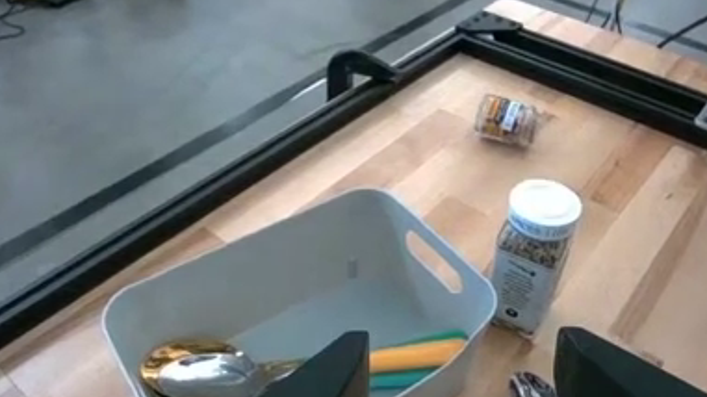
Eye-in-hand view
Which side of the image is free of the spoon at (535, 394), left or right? left
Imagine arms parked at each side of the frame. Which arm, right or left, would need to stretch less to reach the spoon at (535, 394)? right
